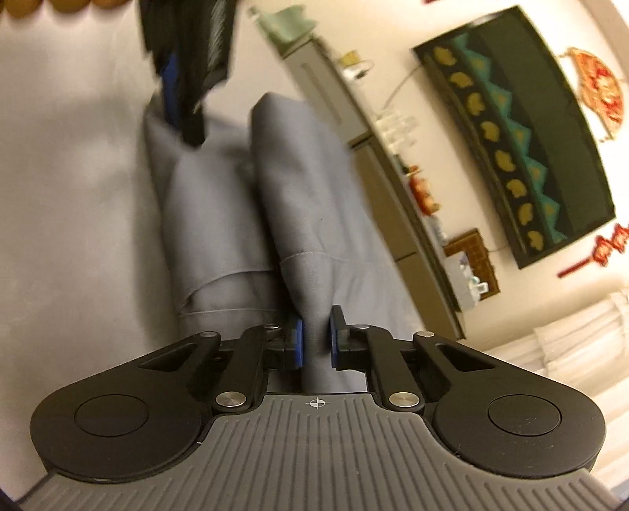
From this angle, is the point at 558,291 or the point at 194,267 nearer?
the point at 194,267

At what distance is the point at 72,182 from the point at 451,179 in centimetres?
177.1

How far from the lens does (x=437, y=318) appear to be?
4.759ft

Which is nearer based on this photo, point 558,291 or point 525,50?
point 525,50

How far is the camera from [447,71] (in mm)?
1300

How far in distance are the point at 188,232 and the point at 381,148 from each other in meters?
1.349

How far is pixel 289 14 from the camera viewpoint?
1.440 metres

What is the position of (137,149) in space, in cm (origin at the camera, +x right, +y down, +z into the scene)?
(-12.8, -7.3, 16.8)

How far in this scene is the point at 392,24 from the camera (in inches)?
53.96

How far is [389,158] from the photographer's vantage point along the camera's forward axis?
133.5 cm

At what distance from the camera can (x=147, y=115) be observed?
17.6cm

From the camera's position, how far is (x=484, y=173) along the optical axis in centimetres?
142.6

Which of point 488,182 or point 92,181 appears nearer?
point 92,181

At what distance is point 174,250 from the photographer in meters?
0.129

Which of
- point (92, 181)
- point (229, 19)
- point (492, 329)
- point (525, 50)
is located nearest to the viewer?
point (229, 19)

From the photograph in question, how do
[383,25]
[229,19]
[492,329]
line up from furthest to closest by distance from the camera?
[492,329] > [383,25] > [229,19]

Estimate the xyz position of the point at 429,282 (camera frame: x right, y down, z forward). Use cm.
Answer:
(55.0, 14.8, 141.2)

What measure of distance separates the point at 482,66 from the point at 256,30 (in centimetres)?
137.5

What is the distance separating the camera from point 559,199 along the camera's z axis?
126.2 cm

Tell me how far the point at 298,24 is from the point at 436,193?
1.381 metres

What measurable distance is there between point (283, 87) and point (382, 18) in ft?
5.075

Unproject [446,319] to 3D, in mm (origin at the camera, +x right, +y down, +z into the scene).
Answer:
(665, 349, 1434)

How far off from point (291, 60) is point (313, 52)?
13.6 centimetres
